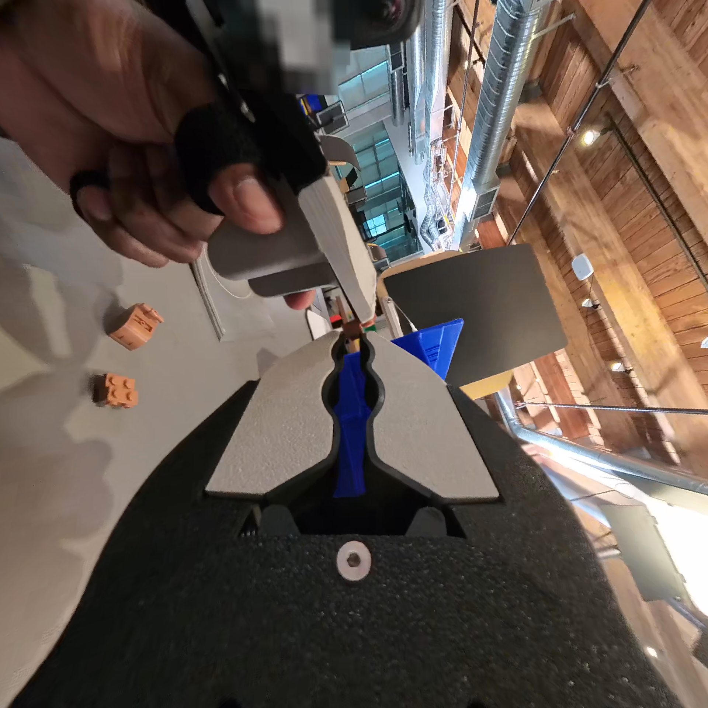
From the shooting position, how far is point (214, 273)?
0.985 ft

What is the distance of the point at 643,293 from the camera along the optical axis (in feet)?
9.764

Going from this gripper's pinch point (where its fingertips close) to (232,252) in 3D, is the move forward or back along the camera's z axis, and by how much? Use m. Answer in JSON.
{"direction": "back", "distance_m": 0.025}

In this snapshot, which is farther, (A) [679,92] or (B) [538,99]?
(B) [538,99]

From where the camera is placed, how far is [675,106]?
6.569ft

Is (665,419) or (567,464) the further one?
(567,464)

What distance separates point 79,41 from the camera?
9.8cm

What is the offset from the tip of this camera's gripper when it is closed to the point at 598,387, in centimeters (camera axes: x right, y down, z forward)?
(329.6, 45.8, 385.7)

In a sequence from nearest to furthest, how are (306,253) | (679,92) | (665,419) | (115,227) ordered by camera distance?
(306,253), (115,227), (679,92), (665,419)

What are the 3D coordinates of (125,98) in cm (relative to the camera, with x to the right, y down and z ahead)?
(-8.2, -9.2, 10.7)

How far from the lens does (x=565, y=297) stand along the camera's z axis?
4261 millimetres

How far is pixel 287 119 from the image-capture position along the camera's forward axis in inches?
3.96

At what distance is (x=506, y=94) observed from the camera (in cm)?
286.1

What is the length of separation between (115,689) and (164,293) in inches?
9.54

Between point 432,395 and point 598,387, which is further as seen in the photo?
point 598,387

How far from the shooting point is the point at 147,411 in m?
0.183

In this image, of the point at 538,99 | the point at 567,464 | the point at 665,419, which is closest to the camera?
the point at 665,419

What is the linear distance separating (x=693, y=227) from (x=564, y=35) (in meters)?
2.281

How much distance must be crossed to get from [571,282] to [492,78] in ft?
8.963

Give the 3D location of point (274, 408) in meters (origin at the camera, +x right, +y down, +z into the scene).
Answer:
(-0.023, 0.016, 0.085)

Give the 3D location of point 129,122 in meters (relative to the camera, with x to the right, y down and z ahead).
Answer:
(-0.086, -0.088, 0.114)

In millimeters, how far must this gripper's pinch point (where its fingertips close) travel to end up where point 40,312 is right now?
153

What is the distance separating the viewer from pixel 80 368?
0.506 ft

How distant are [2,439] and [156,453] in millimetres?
70

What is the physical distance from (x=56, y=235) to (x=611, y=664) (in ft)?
0.854

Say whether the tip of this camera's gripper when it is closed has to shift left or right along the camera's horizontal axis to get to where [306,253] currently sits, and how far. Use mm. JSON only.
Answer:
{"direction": "left", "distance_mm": 18}

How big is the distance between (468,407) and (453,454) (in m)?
0.019
